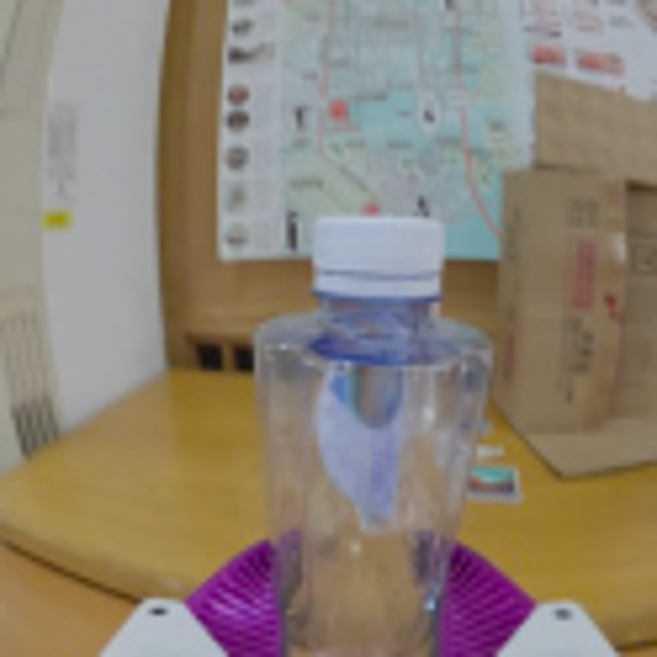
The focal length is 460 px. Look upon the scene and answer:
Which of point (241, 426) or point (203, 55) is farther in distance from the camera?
point (203, 55)

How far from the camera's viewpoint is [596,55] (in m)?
0.544

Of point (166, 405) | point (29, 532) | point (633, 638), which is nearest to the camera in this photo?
point (633, 638)

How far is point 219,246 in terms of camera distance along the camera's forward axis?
2.455ft

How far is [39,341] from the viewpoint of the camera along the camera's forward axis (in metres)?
0.481

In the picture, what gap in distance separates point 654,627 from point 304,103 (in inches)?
30.62

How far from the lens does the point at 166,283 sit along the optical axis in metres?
0.795

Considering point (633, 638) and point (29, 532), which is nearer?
point (633, 638)

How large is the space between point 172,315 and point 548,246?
0.632 metres

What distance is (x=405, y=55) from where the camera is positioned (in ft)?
2.046

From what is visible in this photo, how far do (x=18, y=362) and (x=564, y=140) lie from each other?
0.654m

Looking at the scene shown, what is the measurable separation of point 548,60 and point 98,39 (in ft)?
2.180

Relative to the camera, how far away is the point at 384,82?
0.640m

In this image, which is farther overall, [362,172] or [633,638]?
[362,172]

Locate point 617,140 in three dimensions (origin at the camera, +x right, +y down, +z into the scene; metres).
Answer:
(0.317, -0.218, 0.413)

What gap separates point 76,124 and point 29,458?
16.57 inches

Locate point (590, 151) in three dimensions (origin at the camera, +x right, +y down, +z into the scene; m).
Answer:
(0.278, -0.198, 0.417)

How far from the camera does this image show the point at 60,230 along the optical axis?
50.2 cm

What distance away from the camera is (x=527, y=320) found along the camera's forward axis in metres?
0.463

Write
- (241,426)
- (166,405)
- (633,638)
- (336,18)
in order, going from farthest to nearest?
1. (336,18)
2. (166,405)
3. (241,426)
4. (633,638)

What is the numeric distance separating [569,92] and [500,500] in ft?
1.398

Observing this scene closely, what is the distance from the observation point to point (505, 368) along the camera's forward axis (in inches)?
21.03

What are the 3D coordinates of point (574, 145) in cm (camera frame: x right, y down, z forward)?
(25.8, -20.1, 41.7)
